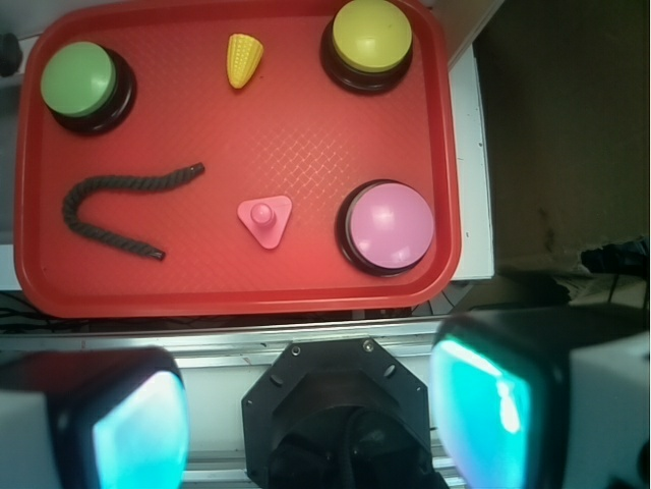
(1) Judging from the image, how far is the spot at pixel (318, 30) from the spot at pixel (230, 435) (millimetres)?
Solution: 389
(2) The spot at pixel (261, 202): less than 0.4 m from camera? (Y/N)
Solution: Y
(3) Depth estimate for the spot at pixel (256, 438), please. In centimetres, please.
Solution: 26.1
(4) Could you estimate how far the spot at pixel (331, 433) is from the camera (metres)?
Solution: 0.201
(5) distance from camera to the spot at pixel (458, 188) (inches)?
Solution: 12.4
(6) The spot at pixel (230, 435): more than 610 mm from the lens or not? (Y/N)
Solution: N
